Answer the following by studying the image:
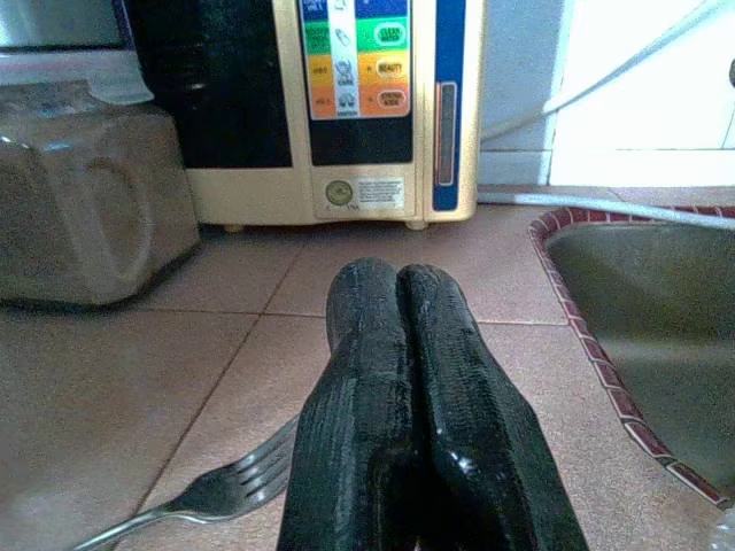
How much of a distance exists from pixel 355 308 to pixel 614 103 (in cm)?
46.4

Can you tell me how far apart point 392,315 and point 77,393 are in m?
0.207

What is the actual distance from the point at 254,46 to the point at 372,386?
0.288m

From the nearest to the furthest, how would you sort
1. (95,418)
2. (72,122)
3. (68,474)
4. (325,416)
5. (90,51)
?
(325,416)
(68,474)
(95,418)
(72,122)
(90,51)

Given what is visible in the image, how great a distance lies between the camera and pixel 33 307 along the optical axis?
11.03 inches

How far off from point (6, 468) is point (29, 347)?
3.61 inches

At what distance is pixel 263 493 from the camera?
170mm

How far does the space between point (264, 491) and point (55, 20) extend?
266 millimetres

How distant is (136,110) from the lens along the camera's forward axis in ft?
0.884

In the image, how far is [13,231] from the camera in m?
0.249

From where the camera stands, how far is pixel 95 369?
236 millimetres

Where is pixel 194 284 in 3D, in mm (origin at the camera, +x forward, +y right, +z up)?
(310, -117, -6)

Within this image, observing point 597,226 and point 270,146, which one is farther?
point 597,226

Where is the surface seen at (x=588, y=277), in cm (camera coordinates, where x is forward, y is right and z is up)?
(42.2, 20.1, -0.2)

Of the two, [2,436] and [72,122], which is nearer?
[2,436]

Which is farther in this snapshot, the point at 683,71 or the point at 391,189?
the point at 683,71

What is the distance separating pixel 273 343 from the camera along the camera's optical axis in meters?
0.250

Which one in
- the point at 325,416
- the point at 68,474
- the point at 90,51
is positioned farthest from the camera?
the point at 90,51

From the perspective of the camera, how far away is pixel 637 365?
0.434 meters

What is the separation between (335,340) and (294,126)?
0.853 feet

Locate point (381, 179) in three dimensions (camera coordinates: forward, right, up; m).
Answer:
(0.325, 0.009, 0.067)

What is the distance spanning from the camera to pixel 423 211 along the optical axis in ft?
1.103

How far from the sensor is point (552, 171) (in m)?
0.474
